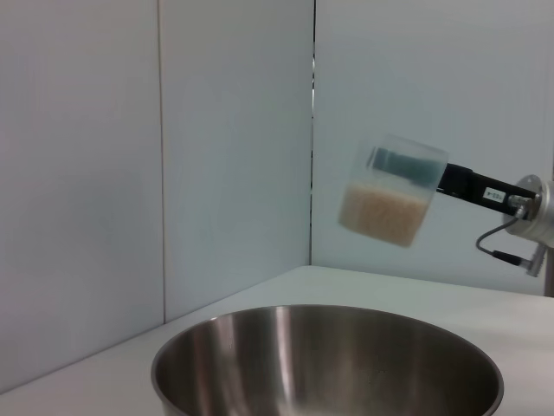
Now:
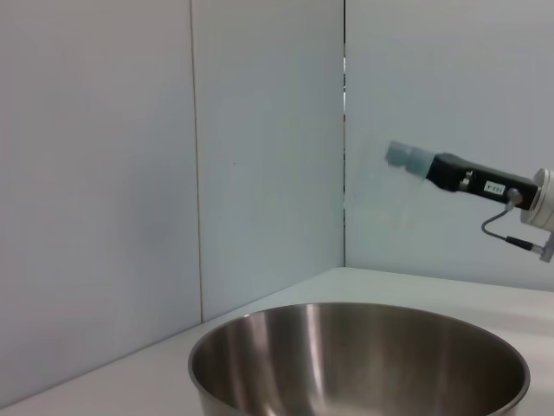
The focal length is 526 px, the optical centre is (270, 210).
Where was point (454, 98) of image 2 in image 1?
[422, 99]
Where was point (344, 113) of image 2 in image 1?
[312, 113]
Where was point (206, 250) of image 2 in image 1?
[171, 247]
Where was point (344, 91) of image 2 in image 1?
[312, 88]
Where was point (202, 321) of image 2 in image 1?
[165, 322]
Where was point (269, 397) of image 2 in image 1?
[235, 403]
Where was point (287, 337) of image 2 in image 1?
[255, 341]
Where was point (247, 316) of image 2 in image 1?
[214, 320]
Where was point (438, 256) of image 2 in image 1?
[404, 256]
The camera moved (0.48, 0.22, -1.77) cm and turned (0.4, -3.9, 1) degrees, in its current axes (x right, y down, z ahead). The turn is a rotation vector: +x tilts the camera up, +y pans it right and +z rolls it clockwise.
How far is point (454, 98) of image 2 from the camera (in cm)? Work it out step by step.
Same point in image 1: (422, 99)
Lens distortion: small
With the camera's turn undone = (422, 99) rotated by (-0.4, 3.9, -1) degrees = (459, 97)
Parallax in x = 459 - 454 = 5 px, too small to triangulate
Estimated depth ≈ 87.2 cm
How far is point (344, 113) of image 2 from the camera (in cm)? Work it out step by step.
Same point in image 1: (312, 113)
Lens distortion: small
With the camera's turn undone = (312, 113) rotated by (-0.4, 3.9, -1) degrees = (347, 115)
Parallax in x = 347 - 344 = 3 px, too small to triangulate
Estimated depth ≈ 97.6 cm
